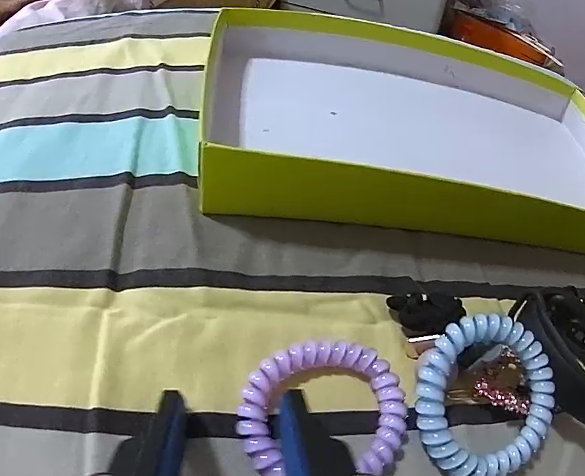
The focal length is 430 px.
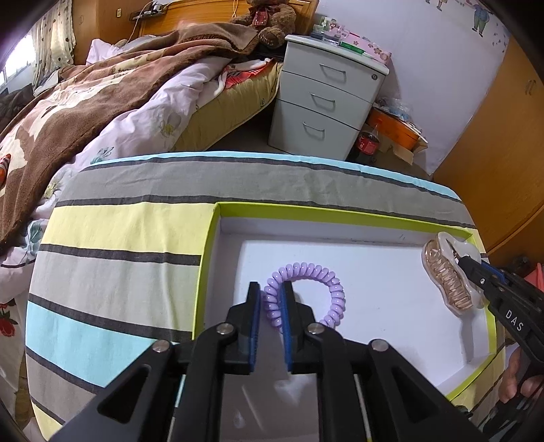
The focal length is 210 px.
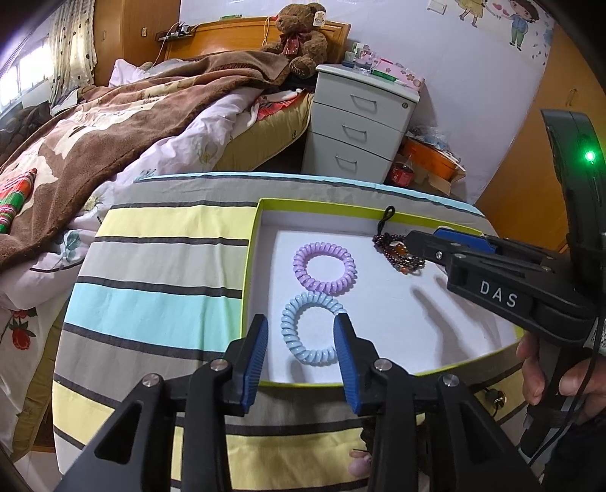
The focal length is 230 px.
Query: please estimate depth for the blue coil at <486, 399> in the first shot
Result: 0.140 metres from the camera.
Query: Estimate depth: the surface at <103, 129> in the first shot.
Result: The surface at <103, 129> in the first shot sits about 0.199 metres away.
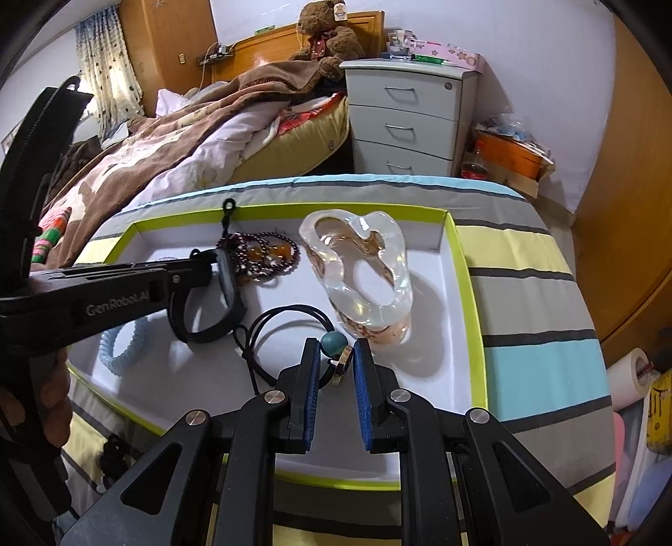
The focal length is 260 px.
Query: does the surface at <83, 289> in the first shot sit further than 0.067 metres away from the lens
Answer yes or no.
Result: yes
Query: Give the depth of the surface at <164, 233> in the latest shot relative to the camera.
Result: Depth: 0.200 metres.
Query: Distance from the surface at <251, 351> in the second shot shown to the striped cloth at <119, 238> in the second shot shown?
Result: Looks like 0.136 metres.
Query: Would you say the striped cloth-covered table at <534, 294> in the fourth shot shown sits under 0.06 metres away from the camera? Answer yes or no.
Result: no
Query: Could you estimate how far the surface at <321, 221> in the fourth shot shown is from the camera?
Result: Looks like 0.153 metres.
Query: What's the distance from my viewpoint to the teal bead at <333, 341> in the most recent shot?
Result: The camera is 0.121 metres from the teal bead at <333, 341> in the most recent shot.
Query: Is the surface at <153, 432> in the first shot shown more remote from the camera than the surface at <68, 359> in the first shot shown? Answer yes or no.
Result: no
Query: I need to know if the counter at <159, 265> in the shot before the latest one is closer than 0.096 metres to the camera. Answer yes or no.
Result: no
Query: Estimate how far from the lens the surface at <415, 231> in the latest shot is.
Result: That's 0.164 metres.
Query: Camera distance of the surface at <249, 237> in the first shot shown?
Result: I'd estimate 0.167 metres.
